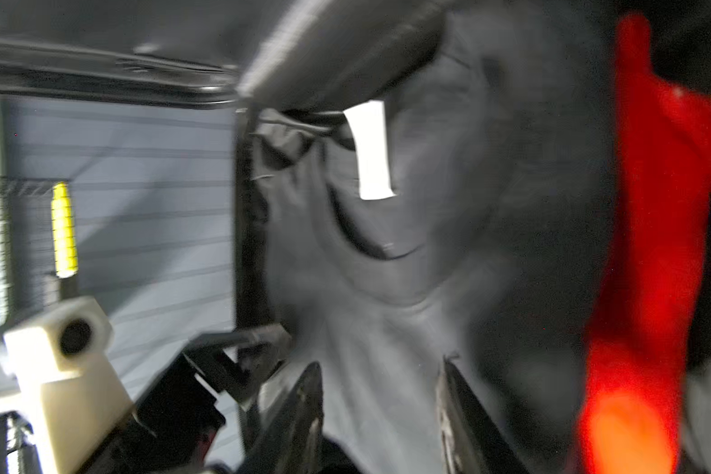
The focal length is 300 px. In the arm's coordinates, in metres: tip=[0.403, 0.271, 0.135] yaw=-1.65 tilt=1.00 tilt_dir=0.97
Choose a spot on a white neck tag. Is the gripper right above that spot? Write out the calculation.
White neck tag: pixel (366, 116)
Where the gripper would land: (462, 341)
Offset right in the picture ≈ -0.051 m
Offset up in the picture ≈ 0.090 m
Picture right, in the arm's axes = (cos(yaw), sin(yaw)) = (cos(-1.65), sin(-1.65)) = (-0.079, -0.997)
Picture up, in the arm's axes = (-sin(yaw), cos(yaw)) = (0.997, -0.079)
Move = offset right × picture right + offset up × picture up = -0.051 × (-0.079, -0.997) + 0.090 × (0.997, -0.079) = (0.094, 0.044) m
Target = tip + move = (0.403, 0.271) + (0.094, 0.044) = (0.497, 0.315) m
Length of the move = √(0.094² + 0.044²) = 0.104 m
Lined up (within 0.02 m)? 0.104 ≥ 0.02, so no
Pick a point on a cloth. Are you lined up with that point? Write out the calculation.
Cloth: pixel (688, 141)
Where the gripper would land: (462, 341)
Offset right in the picture ≈ 0.059 m
Offset up in the picture ≈ 0.067 m
Picture right, in the arm's axes = (cos(yaw), sin(yaw)) = (cos(-1.65), sin(-1.65)) = (-0.079, -0.997)
Picture up, in the arm's axes = (-sin(yaw), cos(yaw)) = (0.997, -0.079)
Move = offset right × picture right + offset up × picture up = 0.059 × (-0.079, -0.997) + 0.067 × (0.997, -0.079) = (0.062, -0.064) m
Target = tip + move = (0.403, 0.271) + (0.062, -0.064) = (0.465, 0.207) m
Length of the move = √(0.062² + (-0.064)²) = 0.089 m
Lined up (within 0.02 m)? 0.089 ≥ 0.02, so no
